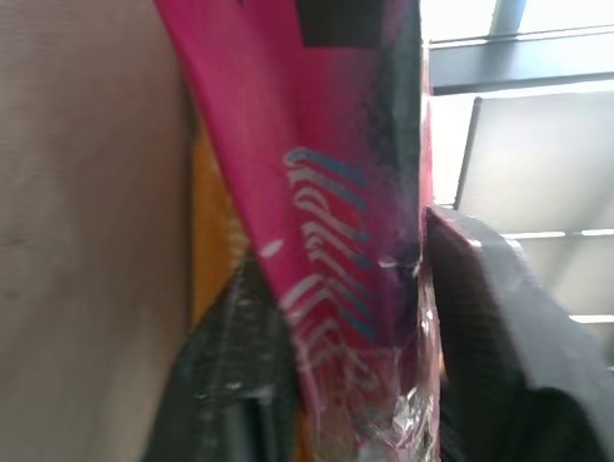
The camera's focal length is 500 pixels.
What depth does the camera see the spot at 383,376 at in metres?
0.078m
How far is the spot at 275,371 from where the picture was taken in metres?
0.063m
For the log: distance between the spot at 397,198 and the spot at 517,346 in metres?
0.024m
